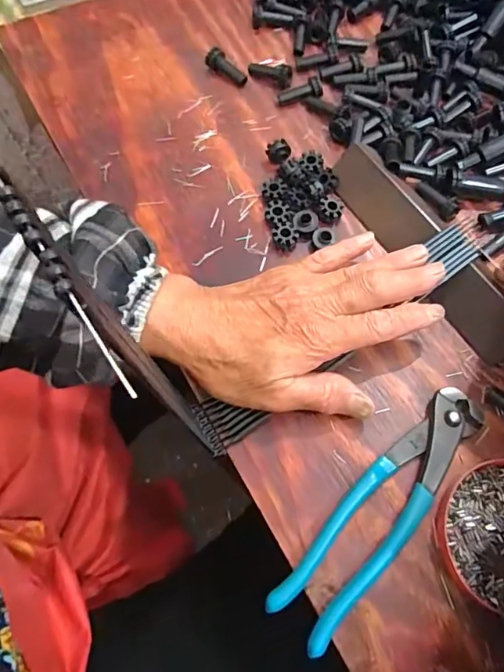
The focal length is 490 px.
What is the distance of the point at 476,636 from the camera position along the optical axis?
26.8 cm

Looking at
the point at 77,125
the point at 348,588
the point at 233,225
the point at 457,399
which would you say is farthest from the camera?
the point at 77,125

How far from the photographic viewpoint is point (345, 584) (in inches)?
10.81

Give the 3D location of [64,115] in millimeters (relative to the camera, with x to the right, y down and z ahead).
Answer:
(-148, -183, 414)

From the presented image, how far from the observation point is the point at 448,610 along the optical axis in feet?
0.889

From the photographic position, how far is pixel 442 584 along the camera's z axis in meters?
0.275

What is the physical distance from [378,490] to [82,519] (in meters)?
0.359

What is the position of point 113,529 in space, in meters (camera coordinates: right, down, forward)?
(-0.139, 0.202, 0.567)

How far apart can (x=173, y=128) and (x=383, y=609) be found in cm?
37.1

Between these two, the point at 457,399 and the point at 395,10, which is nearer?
the point at 457,399

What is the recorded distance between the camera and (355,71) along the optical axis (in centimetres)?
40.7

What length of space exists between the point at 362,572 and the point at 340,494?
42mm

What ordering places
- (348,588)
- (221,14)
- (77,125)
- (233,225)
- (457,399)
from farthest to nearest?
(221,14) > (77,125) > (233,225) > (457,399) > (348,588)

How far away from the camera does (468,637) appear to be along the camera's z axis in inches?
10.53

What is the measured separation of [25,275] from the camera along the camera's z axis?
0.276m

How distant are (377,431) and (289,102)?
286mm

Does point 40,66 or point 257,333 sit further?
point 40,66

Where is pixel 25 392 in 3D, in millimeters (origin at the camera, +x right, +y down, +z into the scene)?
(-214, 51, 522)

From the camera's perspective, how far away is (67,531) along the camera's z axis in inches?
20.94

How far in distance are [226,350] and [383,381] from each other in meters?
0.108

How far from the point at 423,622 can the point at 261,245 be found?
0.255 metres

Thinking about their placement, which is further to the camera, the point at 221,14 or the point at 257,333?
the point at 221,14

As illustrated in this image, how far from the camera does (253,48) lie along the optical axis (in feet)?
1.464
